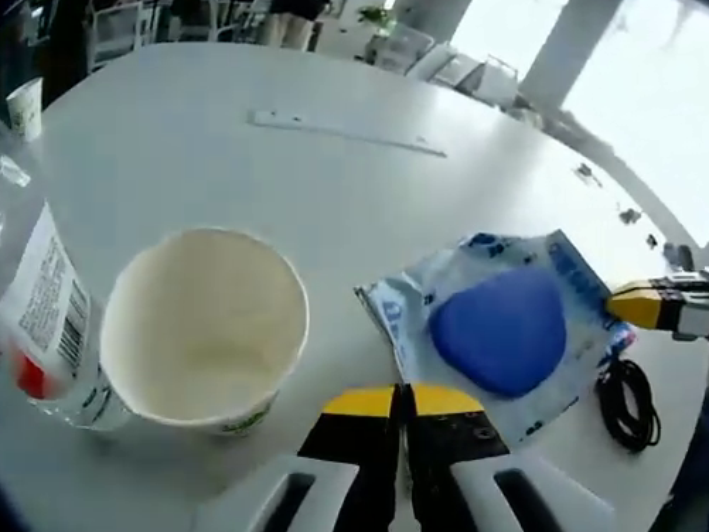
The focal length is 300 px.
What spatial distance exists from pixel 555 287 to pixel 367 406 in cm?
17.4

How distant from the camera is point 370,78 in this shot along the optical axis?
2.146 ft

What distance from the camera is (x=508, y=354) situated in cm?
16.0

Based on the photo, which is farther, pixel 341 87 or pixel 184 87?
pixel 341 87

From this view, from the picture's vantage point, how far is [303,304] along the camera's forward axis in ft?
0.314

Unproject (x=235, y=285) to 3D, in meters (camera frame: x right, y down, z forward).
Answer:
(-0.047, 0.008, 0.111)

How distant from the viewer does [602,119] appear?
5.074 feet

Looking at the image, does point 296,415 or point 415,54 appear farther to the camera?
point 415,54

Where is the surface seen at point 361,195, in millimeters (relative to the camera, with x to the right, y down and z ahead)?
(6, -68, 286)

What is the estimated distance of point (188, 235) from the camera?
0.099m

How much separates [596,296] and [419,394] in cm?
18.2

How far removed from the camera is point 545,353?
162 mm

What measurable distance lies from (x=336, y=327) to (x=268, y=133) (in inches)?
10.03

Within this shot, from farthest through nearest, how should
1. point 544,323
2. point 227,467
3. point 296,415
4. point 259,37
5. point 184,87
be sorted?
point 259,37
point 184,87
point 544,323
point 296,415
point 227,467

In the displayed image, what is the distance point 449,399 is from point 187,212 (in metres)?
0.221

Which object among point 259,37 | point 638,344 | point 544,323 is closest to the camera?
point 544,323

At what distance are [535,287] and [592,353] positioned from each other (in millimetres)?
70

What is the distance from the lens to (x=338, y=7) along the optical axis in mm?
3628

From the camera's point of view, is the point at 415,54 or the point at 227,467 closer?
the point at 227,467

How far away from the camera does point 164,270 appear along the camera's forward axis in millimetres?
95

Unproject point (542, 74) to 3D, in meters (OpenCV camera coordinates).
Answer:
(1.721, -1.838, 1.994)

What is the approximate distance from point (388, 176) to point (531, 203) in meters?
0.263

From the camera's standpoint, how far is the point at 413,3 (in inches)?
145.91
